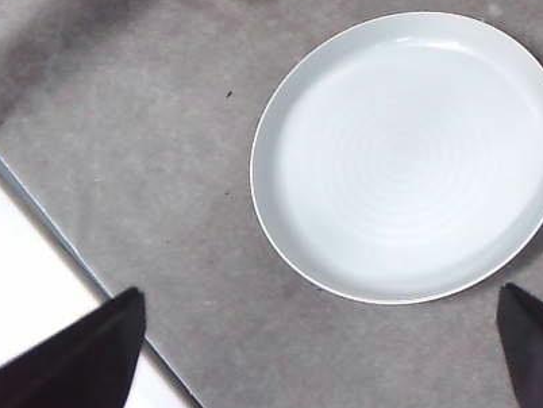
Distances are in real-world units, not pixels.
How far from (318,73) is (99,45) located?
0.210m

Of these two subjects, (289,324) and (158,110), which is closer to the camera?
(289,324)

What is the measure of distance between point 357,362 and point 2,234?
0.289 meters

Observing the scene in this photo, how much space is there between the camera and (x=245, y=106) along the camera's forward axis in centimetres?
42.6

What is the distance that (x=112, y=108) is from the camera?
1.563 ft

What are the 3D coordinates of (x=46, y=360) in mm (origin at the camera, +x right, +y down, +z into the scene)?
(-33, 23, 96)

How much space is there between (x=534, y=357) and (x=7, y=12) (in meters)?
0.588

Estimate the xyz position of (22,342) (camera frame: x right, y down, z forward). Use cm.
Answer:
(-16.5, 9.2, 43.2)

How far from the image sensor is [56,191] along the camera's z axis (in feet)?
1.539

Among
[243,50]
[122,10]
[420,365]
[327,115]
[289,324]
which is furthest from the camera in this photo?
[122,10]

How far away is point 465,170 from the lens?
1.119 ft

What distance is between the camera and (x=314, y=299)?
35.7 cm

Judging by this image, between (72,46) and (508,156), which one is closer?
(508,156)

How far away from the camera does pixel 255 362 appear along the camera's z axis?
359 millimetres

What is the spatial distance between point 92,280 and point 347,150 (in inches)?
7.87

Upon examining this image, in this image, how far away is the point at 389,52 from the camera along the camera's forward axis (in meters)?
0.386

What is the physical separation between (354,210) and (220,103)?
0.448 feet

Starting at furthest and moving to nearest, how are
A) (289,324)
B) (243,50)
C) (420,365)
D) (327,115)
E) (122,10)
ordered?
(122,10) → (243,50) → (327,115) → (289,324) → (420,365)

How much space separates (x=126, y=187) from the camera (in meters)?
0.444

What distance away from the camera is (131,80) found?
0.479 metres

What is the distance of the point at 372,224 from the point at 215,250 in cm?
10.4

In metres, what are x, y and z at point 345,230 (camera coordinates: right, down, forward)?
(0.044, 0.016, 0.359)

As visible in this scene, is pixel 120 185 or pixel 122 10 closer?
pixel 120 185
